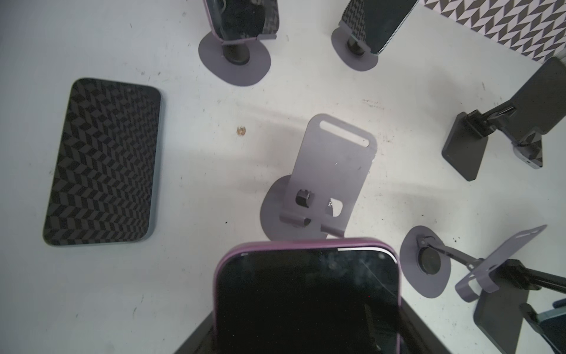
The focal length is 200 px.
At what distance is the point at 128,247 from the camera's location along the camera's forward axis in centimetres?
18.0

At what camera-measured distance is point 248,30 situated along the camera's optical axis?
20.4 cm

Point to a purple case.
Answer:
[306, 300]

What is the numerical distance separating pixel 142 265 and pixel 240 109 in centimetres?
18.7

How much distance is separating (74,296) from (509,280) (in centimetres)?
52.4

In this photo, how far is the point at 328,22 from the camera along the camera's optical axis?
34.1 centimetres

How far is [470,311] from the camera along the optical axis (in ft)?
0.90

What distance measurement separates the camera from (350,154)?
6.56 inches

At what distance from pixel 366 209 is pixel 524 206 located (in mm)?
358

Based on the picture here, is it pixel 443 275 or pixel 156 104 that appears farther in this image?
pixel 443 275

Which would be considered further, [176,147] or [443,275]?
[443,275]

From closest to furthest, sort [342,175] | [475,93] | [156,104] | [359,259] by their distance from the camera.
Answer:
[359,259] < [342,175] < [156,104] < [475,93]

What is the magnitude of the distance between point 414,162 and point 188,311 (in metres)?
0.35

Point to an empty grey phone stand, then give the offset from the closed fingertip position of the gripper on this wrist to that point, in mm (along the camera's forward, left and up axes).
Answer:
[332, 171], offset (73, -28, 64)

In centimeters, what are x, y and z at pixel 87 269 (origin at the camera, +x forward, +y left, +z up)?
(16.9, 18.1, -6.5)

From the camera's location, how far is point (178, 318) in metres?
0.18

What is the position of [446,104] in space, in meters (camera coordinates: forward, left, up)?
(0.385, -0.285, 0.154)

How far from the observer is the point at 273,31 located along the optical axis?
0.703 ft

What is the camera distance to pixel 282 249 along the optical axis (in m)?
0.07
